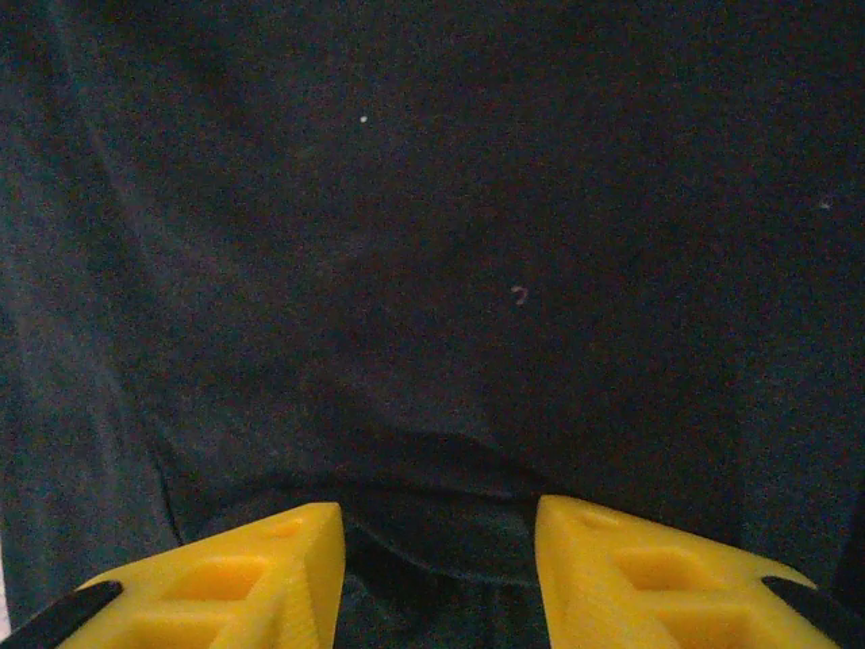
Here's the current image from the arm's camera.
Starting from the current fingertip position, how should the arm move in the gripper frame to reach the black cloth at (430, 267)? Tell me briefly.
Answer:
Head 0.2 cm left, 3.9 cm up and 2.6 cm forward.
